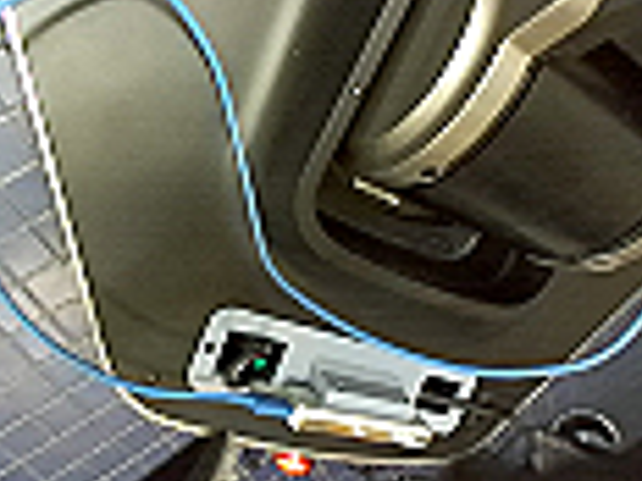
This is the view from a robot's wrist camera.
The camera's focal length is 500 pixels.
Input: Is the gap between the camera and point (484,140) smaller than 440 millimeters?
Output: yes
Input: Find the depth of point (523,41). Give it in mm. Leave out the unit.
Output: 196
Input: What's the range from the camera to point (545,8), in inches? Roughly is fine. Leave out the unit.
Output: 7
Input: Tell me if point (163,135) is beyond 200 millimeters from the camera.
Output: yes
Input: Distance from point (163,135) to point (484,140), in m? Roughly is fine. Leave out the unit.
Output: 0.15
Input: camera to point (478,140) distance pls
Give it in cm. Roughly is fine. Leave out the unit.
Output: 22
